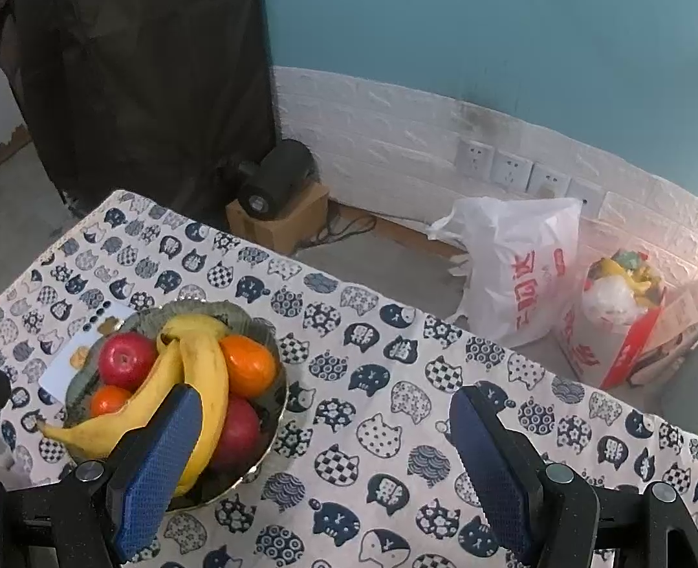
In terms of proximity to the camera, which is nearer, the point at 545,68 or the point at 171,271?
the point at 171,271

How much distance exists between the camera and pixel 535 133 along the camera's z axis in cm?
70.4

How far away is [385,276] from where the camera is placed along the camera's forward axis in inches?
39.29

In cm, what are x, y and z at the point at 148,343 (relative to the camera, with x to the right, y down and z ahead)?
(-21.1, 6.3, 38.0)

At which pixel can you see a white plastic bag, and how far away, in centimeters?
(519, 264), 72.7 centimeters

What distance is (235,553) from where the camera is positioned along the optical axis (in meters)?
0.269

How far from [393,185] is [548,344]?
544 mm

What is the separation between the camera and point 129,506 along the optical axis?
63mm

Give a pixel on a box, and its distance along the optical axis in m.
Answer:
(292,223), 1.006 m

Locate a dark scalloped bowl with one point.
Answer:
[279,388]

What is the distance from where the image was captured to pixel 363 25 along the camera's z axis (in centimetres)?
73.2

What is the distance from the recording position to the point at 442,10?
627 millimetres

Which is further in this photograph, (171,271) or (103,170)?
(103,170)

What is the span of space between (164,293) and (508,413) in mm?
444

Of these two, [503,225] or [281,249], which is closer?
[503,225]

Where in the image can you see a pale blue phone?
(82, 349)

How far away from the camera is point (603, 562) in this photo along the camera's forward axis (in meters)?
0.256

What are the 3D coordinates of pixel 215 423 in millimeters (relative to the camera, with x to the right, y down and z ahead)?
(-100, 106, 278)

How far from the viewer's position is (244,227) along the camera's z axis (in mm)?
1008

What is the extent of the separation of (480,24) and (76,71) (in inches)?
29.90

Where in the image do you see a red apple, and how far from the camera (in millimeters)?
(125,358), 358 millimeters

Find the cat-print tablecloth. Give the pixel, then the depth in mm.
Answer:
(394, 492), 315 mm

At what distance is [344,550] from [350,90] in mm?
896
